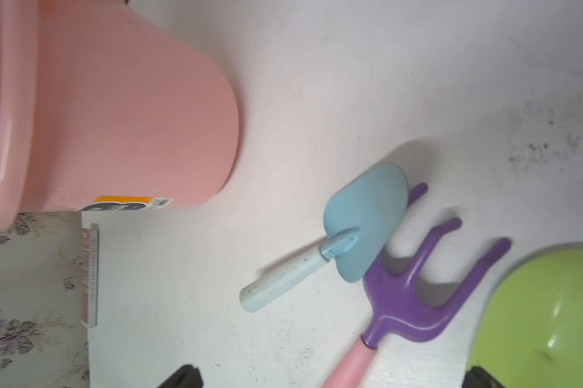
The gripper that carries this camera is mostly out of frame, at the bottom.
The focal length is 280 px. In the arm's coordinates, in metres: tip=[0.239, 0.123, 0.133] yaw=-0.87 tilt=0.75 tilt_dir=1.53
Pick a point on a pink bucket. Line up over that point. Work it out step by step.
Pink bucket: pixel (103, 124)
Where the gripper would land: (420, 306)
Gap right in the image ≈ -0.196 m
Gap up in the image ≈ 0.118 m
Image right, in the arm's axes = (cos(yaw), sin(yaw)) = (cos(-0.87), sin(-0.87)) = (0.645, -0.764)
Image up, in the arm's axes = (-sin(yaw), cos(yaw)) = (0.764, 0.645)
Move = gap right * image right + gap up * image up = -0.196 * (0.645, -0.764) + 0.118 * (0.764, 0.645) = (-0.036, 0.226) m
New position = tip + move = (0.239, 0.123) + (-0.036, 0.226) = (0.203, 0.349) m
Distance to move = sqrt((-0.036)^2 + 0.226^2) = 0.229 m
Lined up before moving (within 0.02 m)? 0.229 >= 0.02, so no
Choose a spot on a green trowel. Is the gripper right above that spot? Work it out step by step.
Green trowel: pixel (563, 344)
Where the gripper would land: (420, 306)
Gap right in the image ≈ 0.075 m
Gap up in the image ≈ -0.012 m
Image right, in the arm's axes = (cos(yaw), sin(yaw)) = (cos(-0.87), sin(-0.87)) = (0.645, -0.764)
Image up, in the arm's axes = (-sin(yaw), cos(yaw)) = (0.764, 0.645)
Move = gap right * image right + gap up * image up = 0.075 * (0.645, -0.764) + (-0.012) * (0.764, 0.645) = (0.039, -0.065) m
New position = tip + move = (0.239, 0.123) + (0.039, -0.065) = (0.278, 0.058) m
Distance to move = sqrt(0.039^2 + (-0.065)^2) = 0.076 m
Lined up (within 0.02 m)? 0.076 >= 0.02, so no
